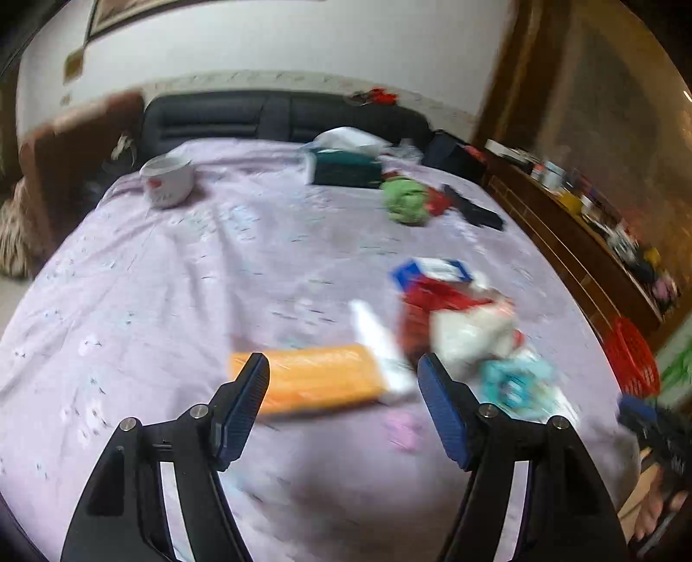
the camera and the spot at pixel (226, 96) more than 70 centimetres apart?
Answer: Yes.
